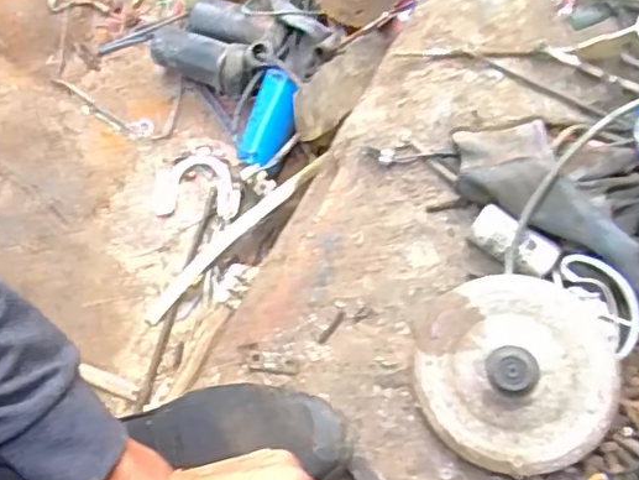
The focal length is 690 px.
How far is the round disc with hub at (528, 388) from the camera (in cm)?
52.3
